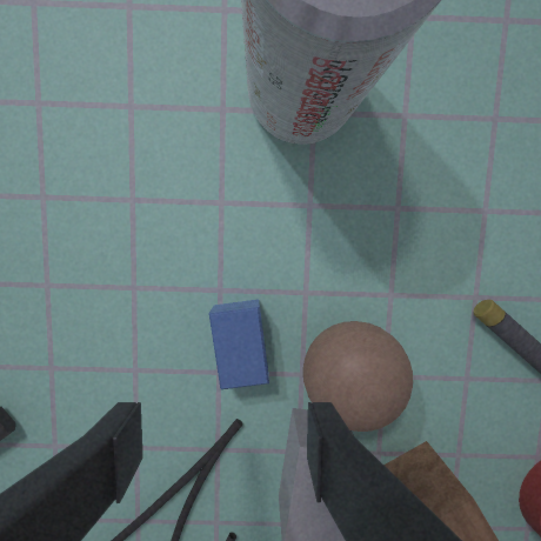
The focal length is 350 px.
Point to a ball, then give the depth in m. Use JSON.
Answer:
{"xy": [359, 374], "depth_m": 0.173}

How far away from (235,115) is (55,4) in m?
0.122

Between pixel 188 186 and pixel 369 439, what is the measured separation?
210 millimetres

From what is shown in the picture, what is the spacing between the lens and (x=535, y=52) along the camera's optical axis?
0.711 ft

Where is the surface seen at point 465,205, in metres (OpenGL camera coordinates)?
(0.124, 0.042, -0.225)

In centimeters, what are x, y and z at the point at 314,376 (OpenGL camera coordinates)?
(2.4, -5.7, -18.6)

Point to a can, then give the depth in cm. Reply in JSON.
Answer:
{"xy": [331, 27], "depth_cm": 9.8}

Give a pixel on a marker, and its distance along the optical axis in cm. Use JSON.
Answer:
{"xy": [533, 352], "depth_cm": 22.2}

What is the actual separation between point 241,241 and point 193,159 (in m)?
0.059

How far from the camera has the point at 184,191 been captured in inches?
8.56

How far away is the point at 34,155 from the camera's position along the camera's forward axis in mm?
212

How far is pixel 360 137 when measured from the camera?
0.218m

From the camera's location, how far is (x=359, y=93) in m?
0.146

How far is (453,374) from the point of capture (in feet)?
0.777

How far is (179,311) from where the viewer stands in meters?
0.225

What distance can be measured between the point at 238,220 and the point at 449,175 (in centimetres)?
13.6

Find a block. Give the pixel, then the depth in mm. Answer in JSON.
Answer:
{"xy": [239, 345], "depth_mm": 202}

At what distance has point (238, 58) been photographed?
210mm

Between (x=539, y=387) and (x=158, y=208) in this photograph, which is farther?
(x=539, y=387)
